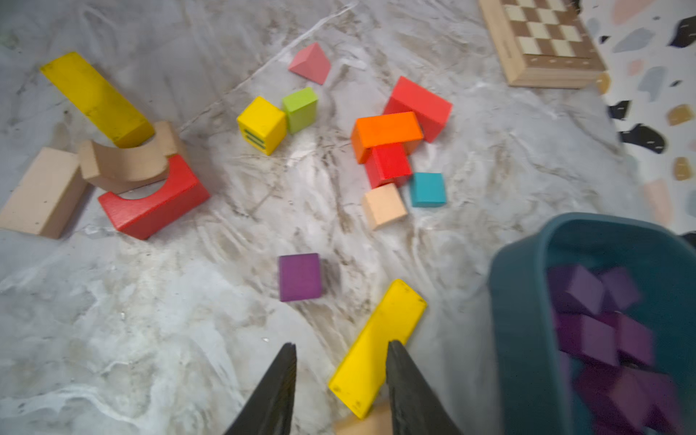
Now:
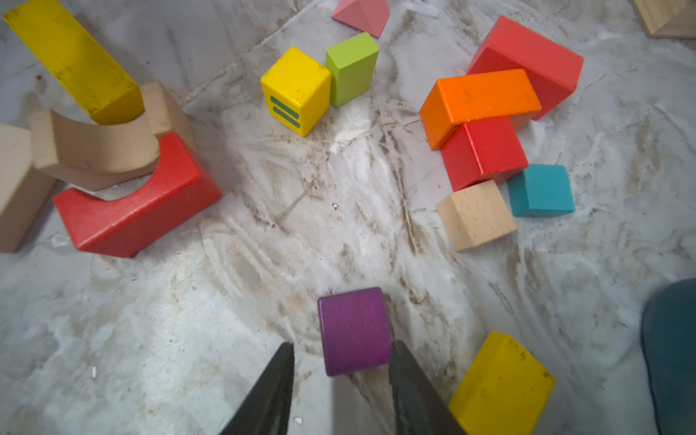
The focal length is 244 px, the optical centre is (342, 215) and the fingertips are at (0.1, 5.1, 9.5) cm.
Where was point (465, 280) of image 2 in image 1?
[378, 248]
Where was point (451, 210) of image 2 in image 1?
[366, 203]
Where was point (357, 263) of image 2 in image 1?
[305, 240]
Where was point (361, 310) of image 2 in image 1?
[303, 265]
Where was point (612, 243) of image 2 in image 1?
[475, 223]
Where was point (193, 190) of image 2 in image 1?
[191, 192]
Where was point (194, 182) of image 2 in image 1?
[193, 187]
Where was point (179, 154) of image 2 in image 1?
[182, 169]
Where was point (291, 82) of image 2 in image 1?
[258, 120]
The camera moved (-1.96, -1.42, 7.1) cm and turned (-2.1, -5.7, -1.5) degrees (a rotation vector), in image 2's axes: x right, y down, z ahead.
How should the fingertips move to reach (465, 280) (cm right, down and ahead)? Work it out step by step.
In image 1: (378, 248)
Lens distortion: small
Corrected for the turn = (378, 248) rotated by (2.1, 5.7, 1.5) degrees = (402, 241)
Shift in x = 402 - 465 = -63 px
Pixels from centre = 402 - 342 = 60 px
Depth = (focal length * move right - pixels from centre * move ahead) / shift = (244 * (-1.96) - 60 * 7.1) / (-63) = (-478.24 - 426) / (-63) = -904.24 / (-63) = 14.4 cm
Right of the camera ~ 7.3 cm
Down from the camera ~ 3.5 cm
Offset = (right, down, depth) - fingertips = (7.3, 3.5, 14.4) - (0.1, 5.1, 9.5) = (7.2, -1.6, 4.9) cm
Is that point where the fingertips would close? no
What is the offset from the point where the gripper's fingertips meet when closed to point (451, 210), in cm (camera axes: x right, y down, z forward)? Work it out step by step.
In image 1: (366, 203)
Lens distortion: small
Corrected for the turn = (366, 203) rotated by (2.1, 5.7, 1.5) degrees = (391, 195)
Shift in x = 391 - 451 = -60 px
Pixels from centre = 391 - 342 = 49 px
Depth = (focal length * move right - pixels from centre * move ahead) / shift = (244 * (-1.96) - 49 * 7.1) / (-60) = (-478.24 - 347.9) / (-60) = -826.14 / (-60) = 13.8 cm
Right of the camera = (x - centre x) * depth / focal length = (451 - 342) * 13.8 / 244 = 6.2 cm
Down from the camera = (y - centre y) * depth / focal length = (210 - 215) * 13.8 / 244 = -0.3 cm
Offset = (right, down, depth) - fingertips = (6.2, -0.3, 13.8) - (0.1, 5.1, 9.5) = (6.1, -5.4, 4.3) cm
Is that point where the fingertips would close? no
